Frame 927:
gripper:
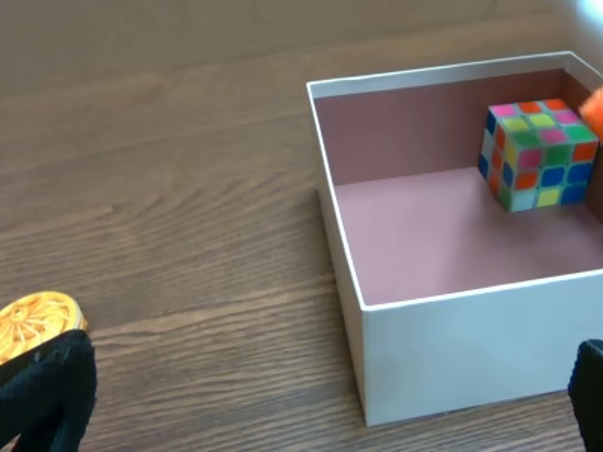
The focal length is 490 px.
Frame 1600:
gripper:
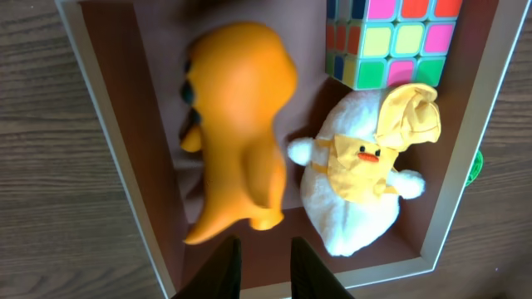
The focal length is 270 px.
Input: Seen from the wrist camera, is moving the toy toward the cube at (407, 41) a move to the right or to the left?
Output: Right
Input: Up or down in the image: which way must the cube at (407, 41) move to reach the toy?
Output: Down
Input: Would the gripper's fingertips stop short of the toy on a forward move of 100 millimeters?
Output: Nope
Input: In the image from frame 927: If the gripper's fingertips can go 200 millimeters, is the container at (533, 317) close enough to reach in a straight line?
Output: Yep
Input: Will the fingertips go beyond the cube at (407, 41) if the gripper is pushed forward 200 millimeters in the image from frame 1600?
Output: Yep
